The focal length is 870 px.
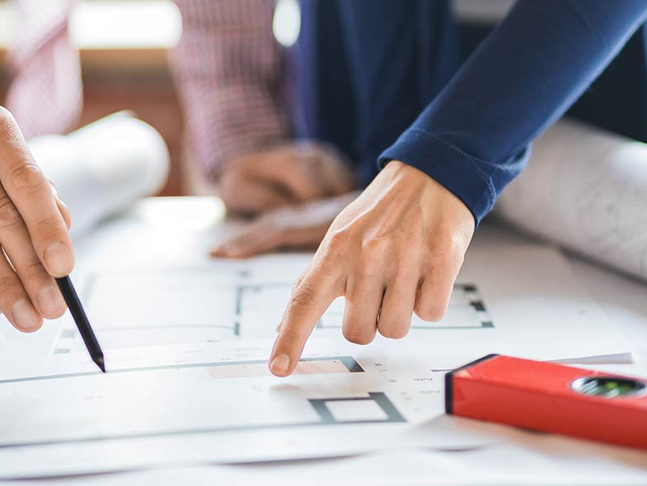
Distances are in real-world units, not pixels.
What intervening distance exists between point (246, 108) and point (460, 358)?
0.63 m

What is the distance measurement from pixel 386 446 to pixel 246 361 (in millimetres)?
122

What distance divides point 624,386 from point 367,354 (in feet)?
0.47

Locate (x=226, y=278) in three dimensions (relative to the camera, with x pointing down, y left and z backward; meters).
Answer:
(0.03, 0.07, -0.66)

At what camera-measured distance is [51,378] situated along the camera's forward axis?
1.47 ft

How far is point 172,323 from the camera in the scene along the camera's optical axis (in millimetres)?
548

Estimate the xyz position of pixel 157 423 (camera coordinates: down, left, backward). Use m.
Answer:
(0.08, 0.08, -0.40)

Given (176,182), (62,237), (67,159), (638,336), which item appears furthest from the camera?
(176,182)

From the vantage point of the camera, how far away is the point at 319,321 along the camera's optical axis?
21.7 inches

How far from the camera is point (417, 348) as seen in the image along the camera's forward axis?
1.65 ft

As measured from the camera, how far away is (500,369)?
41 cm

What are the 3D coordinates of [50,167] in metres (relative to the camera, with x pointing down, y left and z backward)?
(-0.06, 0.23, -0.71)

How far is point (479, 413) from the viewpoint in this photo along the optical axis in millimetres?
403

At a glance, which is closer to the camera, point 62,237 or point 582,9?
point 62,237

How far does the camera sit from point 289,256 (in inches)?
28.3

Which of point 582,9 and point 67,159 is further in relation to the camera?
point 67,159

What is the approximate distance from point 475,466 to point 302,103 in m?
0.73

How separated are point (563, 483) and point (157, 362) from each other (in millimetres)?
224

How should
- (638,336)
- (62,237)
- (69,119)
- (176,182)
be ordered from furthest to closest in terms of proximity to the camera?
(176,182)
(69,119)
(638,336)
(62,237)

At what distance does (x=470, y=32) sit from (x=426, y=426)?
1.71ft

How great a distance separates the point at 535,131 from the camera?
0.56 metres

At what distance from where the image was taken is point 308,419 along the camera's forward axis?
0.40 meters

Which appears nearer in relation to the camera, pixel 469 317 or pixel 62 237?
pixel 62 237
